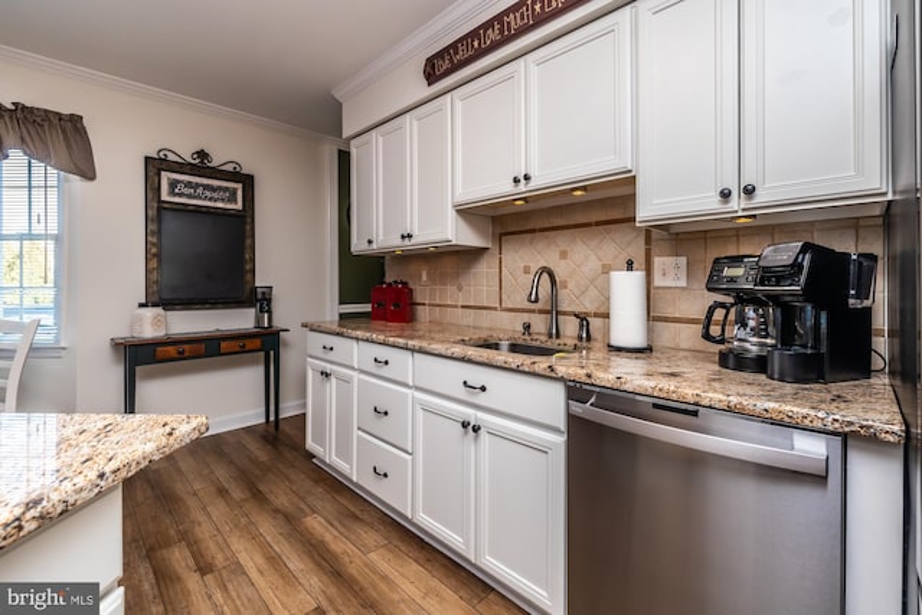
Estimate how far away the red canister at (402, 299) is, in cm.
305.5
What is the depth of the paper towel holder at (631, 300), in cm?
173.8
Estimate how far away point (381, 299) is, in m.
3.164
